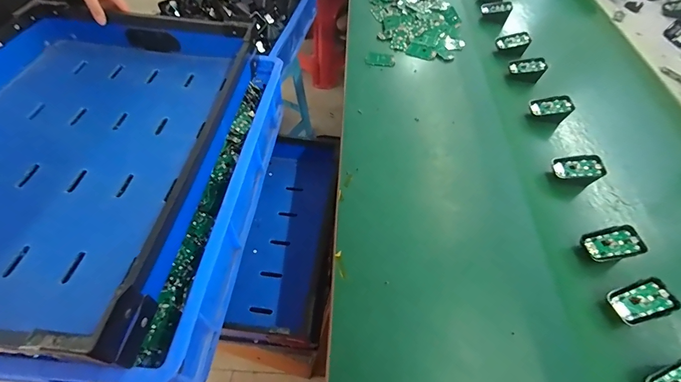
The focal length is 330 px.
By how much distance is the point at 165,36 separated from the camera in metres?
0.702

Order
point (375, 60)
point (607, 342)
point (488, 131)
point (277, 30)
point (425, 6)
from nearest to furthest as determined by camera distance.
point (607, 342) → point (488, 131) → point (375, 60) → point (425, 6) → point (277, 30)

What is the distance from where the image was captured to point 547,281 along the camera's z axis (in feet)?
1.600

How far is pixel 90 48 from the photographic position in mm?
694

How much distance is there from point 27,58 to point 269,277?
0.647m

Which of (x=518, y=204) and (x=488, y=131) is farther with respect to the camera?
(x=488, y=131)

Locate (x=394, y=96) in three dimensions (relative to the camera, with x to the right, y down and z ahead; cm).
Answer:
(10.9, -19.0, 65.3)

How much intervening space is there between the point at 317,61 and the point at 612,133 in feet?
4.379

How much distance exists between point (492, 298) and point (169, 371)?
47.2cm

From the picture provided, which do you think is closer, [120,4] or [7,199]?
[7,199]

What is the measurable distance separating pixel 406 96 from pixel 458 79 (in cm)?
13.7

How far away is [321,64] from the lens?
1.711 metres

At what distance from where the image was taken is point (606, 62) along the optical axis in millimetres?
1413

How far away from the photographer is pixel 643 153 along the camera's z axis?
1.115 m

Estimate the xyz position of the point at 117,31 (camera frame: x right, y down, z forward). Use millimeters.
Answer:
(-467, -335, 683)

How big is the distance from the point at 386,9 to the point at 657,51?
27.00 inches

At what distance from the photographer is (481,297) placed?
0.549 meters

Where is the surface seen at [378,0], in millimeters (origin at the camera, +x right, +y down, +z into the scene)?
(101, -508, 868)

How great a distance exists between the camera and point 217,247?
1.521ft

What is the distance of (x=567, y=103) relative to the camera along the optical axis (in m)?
0.613

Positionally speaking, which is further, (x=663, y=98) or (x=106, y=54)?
(x=663, y=98)

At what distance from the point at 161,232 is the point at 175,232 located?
3.8 centimetres

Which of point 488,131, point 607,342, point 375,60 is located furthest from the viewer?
point 375,60
